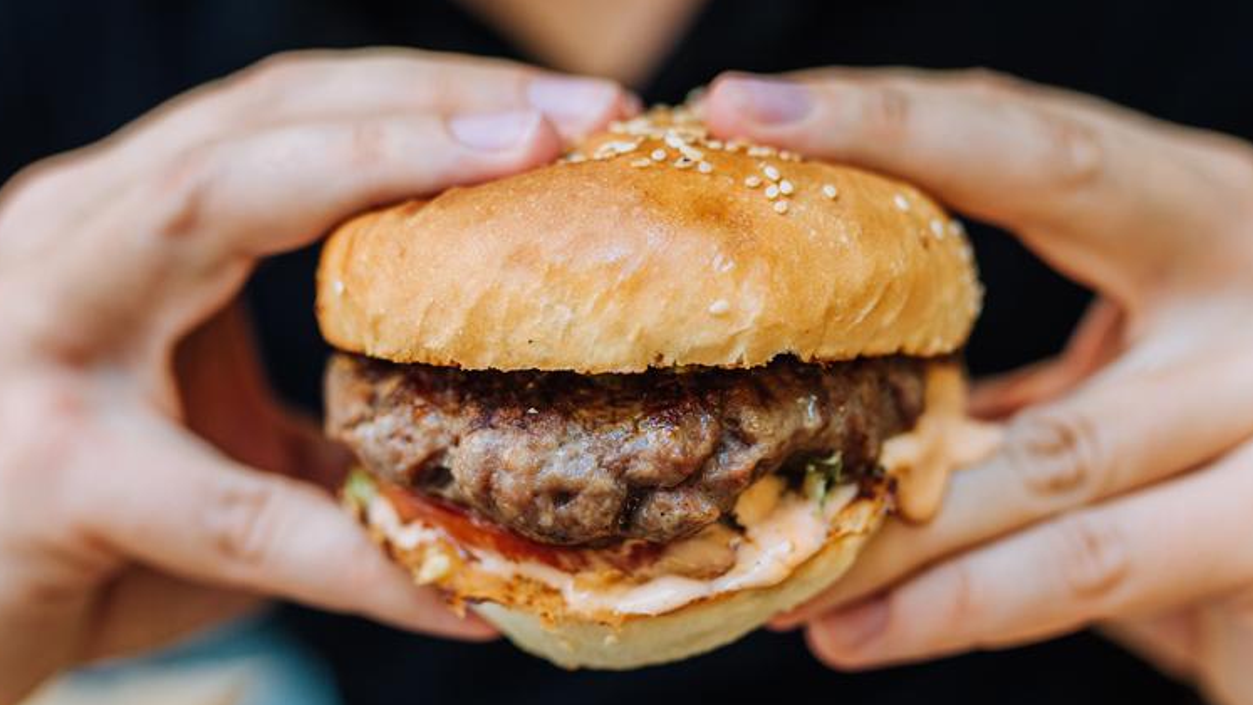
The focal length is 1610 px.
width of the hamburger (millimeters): 101
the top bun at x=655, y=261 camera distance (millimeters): 234
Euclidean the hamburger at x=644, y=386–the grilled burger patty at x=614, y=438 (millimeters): 11
